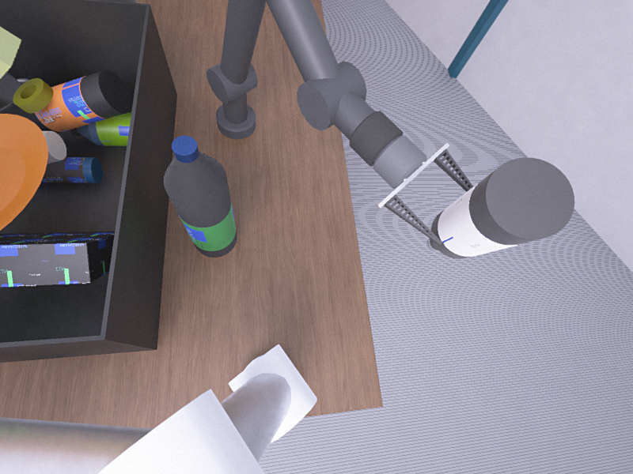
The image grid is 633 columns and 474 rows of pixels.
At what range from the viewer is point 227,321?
63.6 centimetres

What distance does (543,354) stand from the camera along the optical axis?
166.6 centimetres

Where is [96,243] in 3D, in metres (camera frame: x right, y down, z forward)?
(-0.344, 0.010, 0.514)

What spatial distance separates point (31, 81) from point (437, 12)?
8.003ft

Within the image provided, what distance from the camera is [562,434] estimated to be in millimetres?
1534

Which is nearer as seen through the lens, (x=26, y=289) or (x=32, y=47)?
(x=26, y=289)

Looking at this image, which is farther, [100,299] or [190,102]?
[190,102]

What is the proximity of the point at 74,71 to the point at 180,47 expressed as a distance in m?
0.26

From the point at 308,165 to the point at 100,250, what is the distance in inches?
18.35

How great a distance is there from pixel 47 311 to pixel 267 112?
24.68 inches

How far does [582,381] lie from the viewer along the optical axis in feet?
5.39

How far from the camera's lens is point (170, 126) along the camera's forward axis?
2.427ft

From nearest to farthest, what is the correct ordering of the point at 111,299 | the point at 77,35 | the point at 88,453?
1. the point at 88,453
2. the point at 111,299
3. the point at 77,35

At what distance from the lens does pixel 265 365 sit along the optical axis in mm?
411

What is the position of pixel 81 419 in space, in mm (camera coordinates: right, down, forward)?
(-386, 302, 543)

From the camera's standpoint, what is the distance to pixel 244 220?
0.72 metres

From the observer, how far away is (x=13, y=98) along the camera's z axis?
0.58 metres
